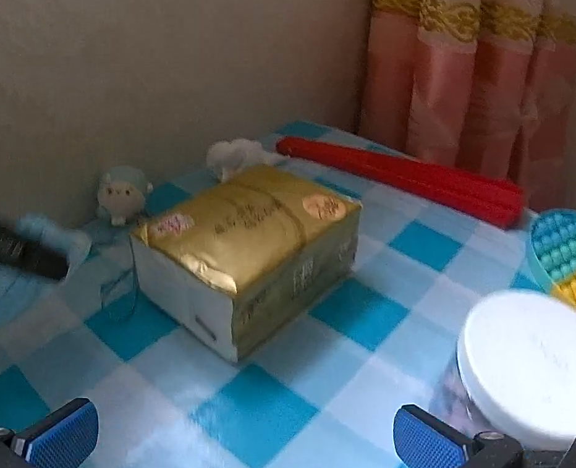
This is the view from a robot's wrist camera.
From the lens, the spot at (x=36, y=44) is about 292 mm away.
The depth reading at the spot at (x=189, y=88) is 442 mm.
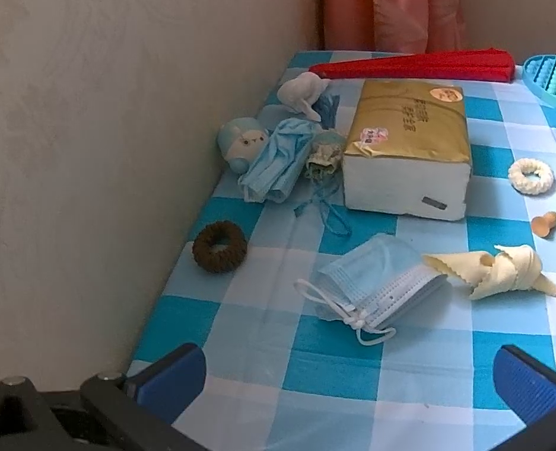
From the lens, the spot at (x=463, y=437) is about 207 mm away.
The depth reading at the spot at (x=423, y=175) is 310 mm.
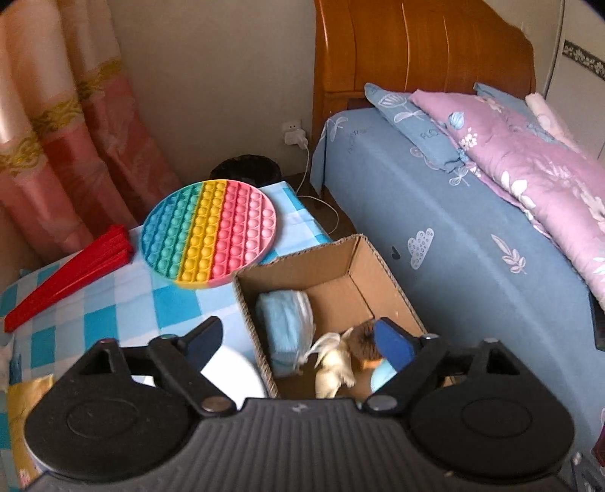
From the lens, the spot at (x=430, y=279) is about 661 mm away.
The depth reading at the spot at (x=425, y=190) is 638 mm.
